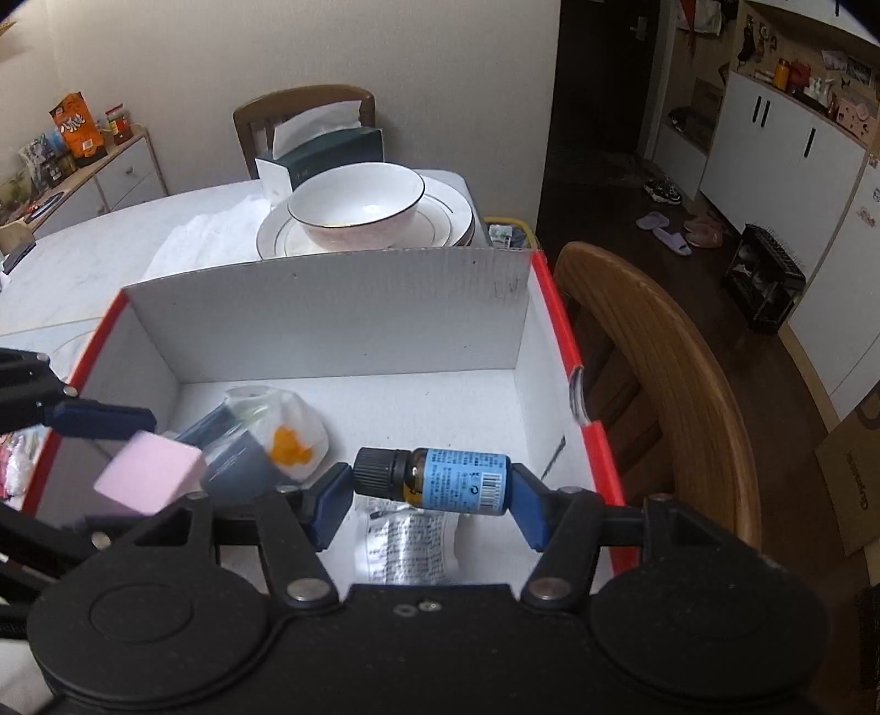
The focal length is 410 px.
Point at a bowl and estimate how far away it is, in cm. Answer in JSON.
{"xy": [356, 207], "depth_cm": 34.7}
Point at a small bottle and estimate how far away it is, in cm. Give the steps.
Location: (444, 480)
Edges: (429, 509), (434, 449)
Apparent span = √((434 - 429)² + (509 - 449)²) = 60 px
Physical span ≈ 2.2 cm
Depth = focal length × physical span / apparent span = 410 × 2.2 / 60 = 15.0 cm
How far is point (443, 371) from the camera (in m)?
0.304
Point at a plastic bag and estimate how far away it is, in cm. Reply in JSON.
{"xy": [264, 440], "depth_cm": 21.6}
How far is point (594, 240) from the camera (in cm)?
172.2
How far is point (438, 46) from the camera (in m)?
0.846
